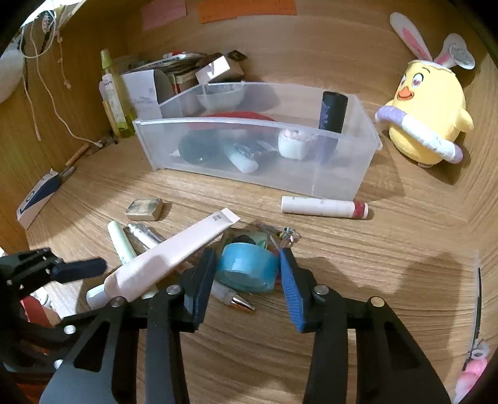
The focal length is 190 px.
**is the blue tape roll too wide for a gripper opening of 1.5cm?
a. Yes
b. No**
a

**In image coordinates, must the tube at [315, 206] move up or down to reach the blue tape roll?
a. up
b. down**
b

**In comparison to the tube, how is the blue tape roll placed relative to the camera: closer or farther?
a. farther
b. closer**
b

